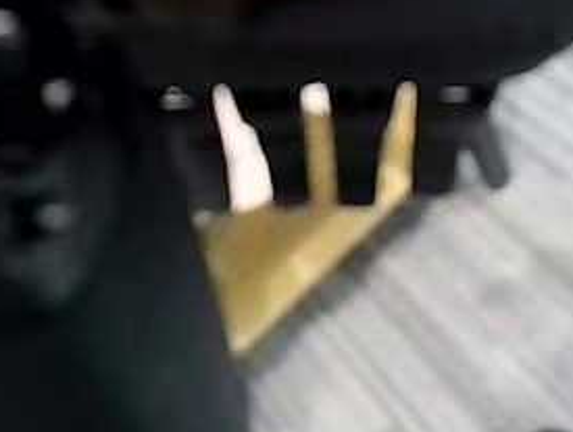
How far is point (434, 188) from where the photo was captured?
147mm

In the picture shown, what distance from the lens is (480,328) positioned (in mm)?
585

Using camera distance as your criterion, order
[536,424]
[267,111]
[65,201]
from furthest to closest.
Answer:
[536,424], [267,111], [65,201]

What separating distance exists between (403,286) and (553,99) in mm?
247

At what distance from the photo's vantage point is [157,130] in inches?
2.78

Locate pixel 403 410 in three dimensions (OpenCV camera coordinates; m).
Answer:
(0.111, 0.184, 0.597)

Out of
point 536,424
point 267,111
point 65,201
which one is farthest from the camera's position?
point 536,424

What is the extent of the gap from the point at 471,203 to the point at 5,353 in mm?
618

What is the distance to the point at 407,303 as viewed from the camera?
2.071ft

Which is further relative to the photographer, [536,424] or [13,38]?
[536,424]

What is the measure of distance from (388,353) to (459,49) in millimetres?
588

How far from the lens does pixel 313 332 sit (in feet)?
2.22

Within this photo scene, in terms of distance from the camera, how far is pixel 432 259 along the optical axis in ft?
2.08

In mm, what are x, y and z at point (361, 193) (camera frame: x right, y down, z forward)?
(17, -5, 143)

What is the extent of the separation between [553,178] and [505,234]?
0.238 ft

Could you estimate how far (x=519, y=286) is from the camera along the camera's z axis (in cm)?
57.9

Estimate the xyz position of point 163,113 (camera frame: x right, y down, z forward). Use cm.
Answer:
(-1.4, -1.2, 7.6)

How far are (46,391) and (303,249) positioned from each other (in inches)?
21.40

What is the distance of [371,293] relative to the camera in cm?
65.7

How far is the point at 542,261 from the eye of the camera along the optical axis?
57.5 cm

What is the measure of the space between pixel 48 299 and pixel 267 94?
0.192 feet

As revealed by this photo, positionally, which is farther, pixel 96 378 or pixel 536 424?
pixel 536 424

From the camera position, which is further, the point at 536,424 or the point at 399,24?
the point at 536,424
